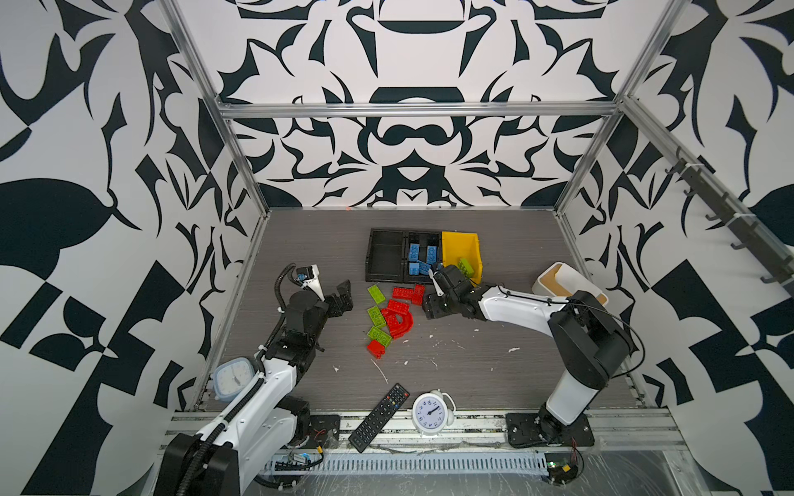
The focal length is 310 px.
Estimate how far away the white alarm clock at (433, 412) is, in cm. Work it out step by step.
Edge pixels: (411, 414), (455, 411)
Physical size ≈ 11.2 cm
Apparent size = √((455 − 411)² + (414 − 411)²) = 44 px
Distance = focal length × physical size / apparent size = 310 × 11.2 / 44 = 78.9 cm
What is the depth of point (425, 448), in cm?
73.6
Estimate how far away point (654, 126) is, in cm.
81.1
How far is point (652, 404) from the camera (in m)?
0.843
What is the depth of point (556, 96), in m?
0.961
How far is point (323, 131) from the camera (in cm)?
103.0
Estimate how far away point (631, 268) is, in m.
0.916
